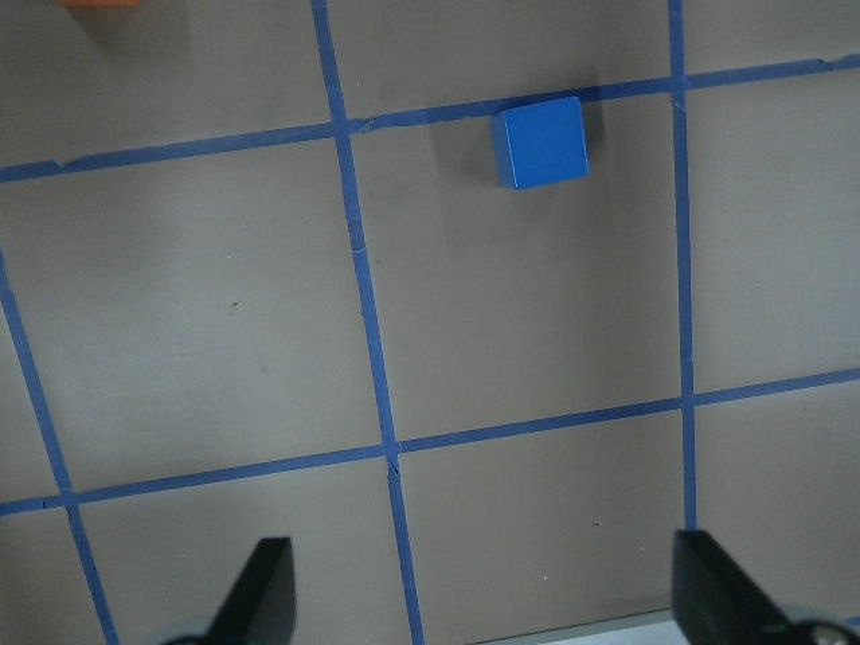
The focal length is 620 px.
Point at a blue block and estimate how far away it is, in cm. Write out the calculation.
Location: (539, 137)
Edge pixels: (496, 152), (583, 136)
Size in the image = sqrt((583 - 496)**2 + (152 - 136)**2) = 88 px
Actual size ~ 5.7 cm
Depth = focal length * actual size / size in the image = 620 * 5.7 / 88 = 40.2 cm
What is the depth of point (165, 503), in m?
0.480
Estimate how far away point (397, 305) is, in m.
0.460
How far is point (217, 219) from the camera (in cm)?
43.4
